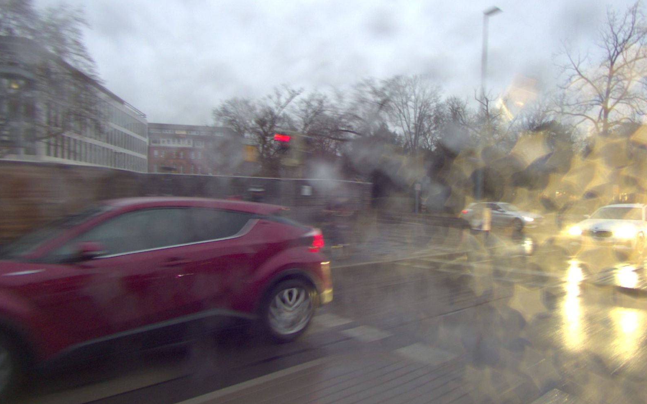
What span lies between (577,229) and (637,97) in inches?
1359

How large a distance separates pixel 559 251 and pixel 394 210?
103 feet

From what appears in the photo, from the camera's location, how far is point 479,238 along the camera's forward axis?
15.7m

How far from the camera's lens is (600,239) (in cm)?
1194

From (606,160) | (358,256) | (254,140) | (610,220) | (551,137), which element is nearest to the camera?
(358,256)

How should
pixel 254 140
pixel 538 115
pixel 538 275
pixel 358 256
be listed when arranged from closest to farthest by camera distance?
1. pixel 538 275
2. pixel 358 256
3. pixel 254 140
4. pixel 538 115

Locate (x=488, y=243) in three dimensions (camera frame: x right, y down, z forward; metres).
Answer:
(6.01, 1.44, 14.54)

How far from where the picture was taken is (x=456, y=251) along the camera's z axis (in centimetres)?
1231

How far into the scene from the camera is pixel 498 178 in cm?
4262

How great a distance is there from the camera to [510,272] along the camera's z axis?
8364 mm

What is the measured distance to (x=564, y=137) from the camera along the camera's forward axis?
124 ft

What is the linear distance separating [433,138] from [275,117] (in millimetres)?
16178

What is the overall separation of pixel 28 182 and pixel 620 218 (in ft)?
52.1

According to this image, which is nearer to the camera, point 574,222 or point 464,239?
point 574,222

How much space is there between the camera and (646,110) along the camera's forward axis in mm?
41339

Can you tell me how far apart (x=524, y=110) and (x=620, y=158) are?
596 inches

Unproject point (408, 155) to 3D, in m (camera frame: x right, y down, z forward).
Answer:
(11.69, -6.15, 55.45)

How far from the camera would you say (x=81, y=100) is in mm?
39315

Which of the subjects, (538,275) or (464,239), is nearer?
(538,275)

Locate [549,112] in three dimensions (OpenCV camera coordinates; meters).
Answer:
(21.37, -8.17, 37.65)

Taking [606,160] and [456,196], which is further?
[606,160]

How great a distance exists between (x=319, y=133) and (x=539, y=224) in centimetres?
1289

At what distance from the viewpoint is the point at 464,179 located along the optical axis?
38912mm
